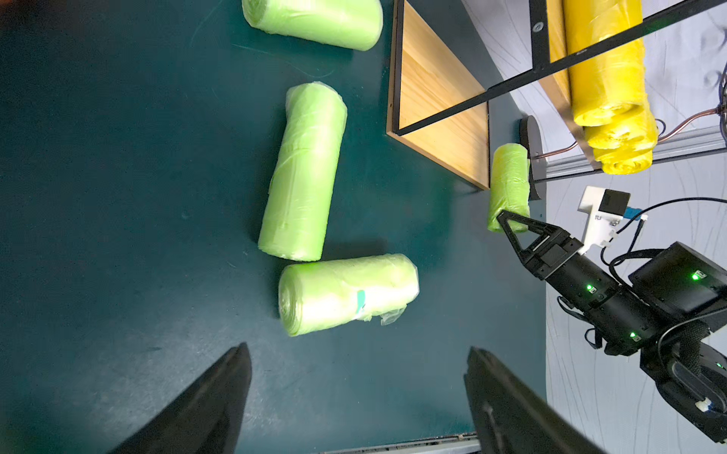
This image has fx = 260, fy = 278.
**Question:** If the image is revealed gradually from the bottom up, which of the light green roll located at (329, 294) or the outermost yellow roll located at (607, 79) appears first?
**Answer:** The light green roll

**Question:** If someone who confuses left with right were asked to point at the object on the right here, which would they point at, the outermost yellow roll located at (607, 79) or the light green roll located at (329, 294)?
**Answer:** The light green roll

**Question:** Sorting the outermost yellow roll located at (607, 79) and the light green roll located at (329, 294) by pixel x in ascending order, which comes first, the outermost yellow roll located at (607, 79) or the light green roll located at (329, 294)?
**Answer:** The light green roll

